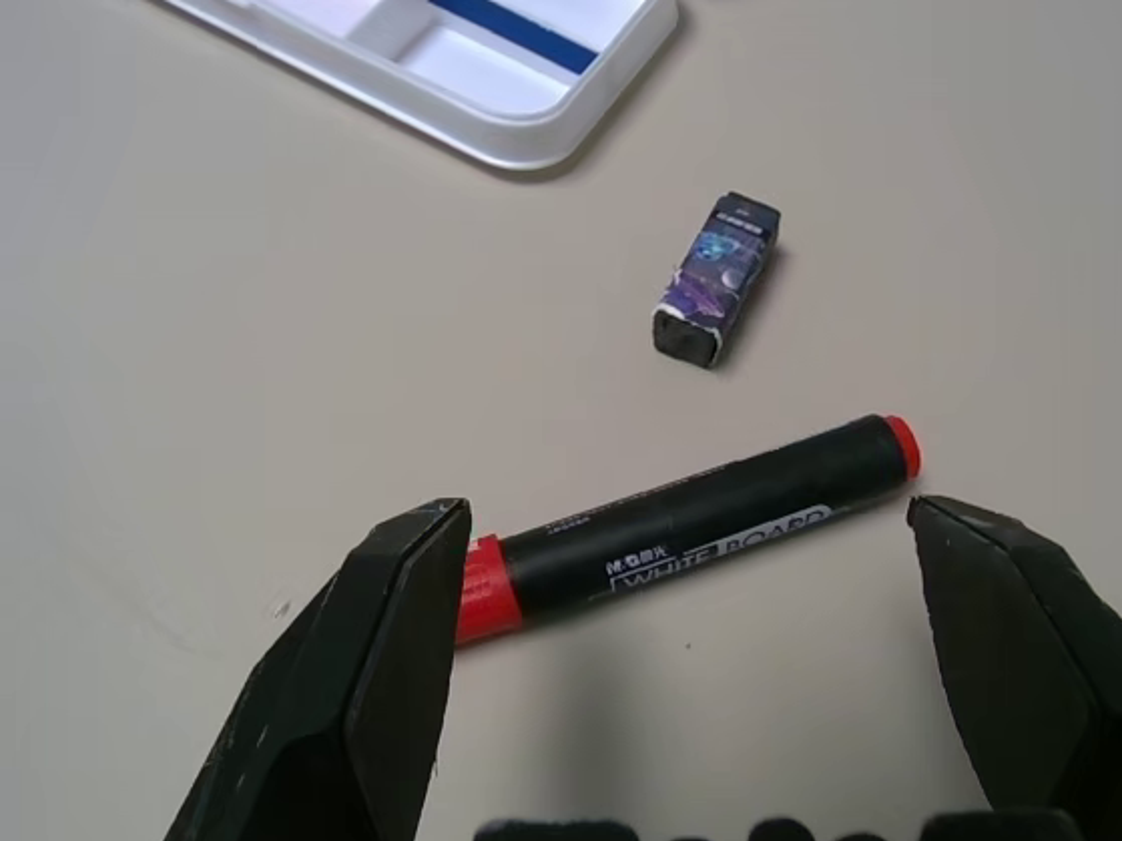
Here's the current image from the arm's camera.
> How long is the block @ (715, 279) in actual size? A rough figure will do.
5 cm, roughly.
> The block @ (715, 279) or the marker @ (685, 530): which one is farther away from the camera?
It's the block.
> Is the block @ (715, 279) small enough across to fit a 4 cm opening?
Yes
